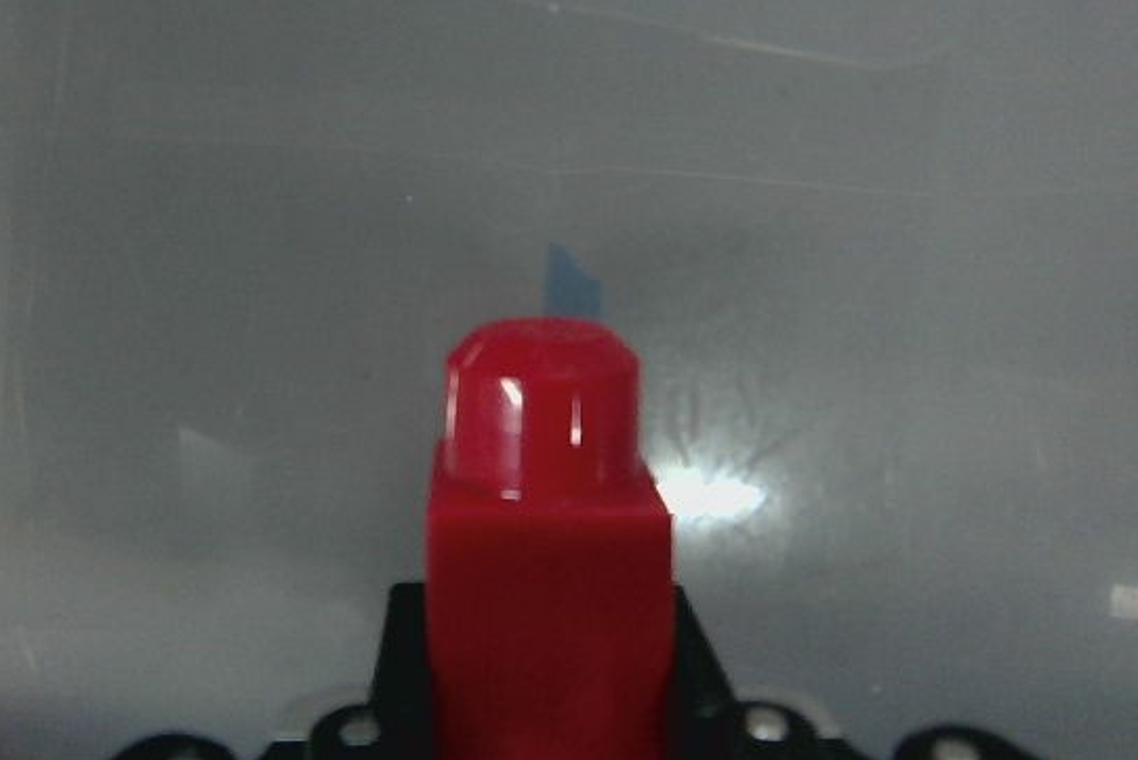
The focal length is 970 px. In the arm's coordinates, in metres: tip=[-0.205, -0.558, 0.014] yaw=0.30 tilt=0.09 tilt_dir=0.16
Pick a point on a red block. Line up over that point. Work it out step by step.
Red block: pixel (547, 556)
Spot straight below the gripper: (545, 633)
Offset right in the picture ≈ -0.005 m
Offset up in the picture ≈ 0.026 m
Picture right, in the arm's axes = (cos(yaw), sin(yaw)) = (cos(0.30), sin(0.30)) = (0.955, 0.296)
Picture up, in the arm's axes = (-sin(yaw), cos(yaw)) = (-0.296, 0.955)
Move = offset right × picture right + offset up × picture up = -0.005 × (0.955, 0.296) + 0.026 × (-0.296, 0.955) = (-0.012, 0.023) m
New position = tip + move = (-0.205, -0.558) + (-0.012, 0.023) = (-0.217, -0.535) m
Distance to move = √((-0.012)² + 0.023²) = 0.026 m
Lined up to begin with (within 0.02 m)? 0.026 ≥ 0.02, so no
